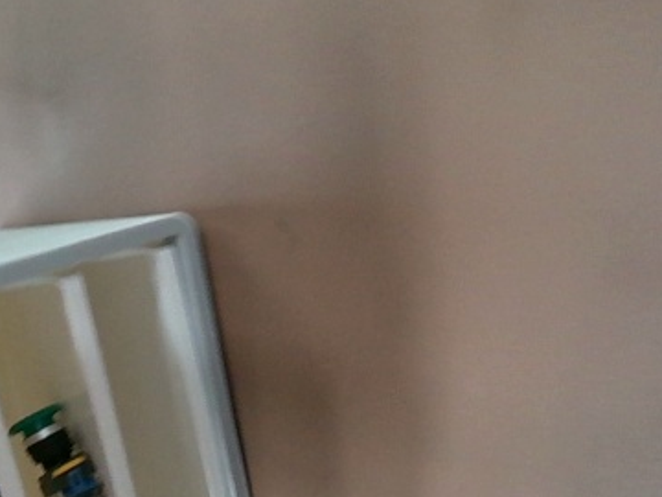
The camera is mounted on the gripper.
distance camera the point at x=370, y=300 36.0 centimeters
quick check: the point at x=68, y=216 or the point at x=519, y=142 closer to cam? the point at x=519, y=142
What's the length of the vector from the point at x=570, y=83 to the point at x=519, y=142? 2.8 centimeters
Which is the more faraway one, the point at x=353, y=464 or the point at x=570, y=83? the point at x=353, y=464
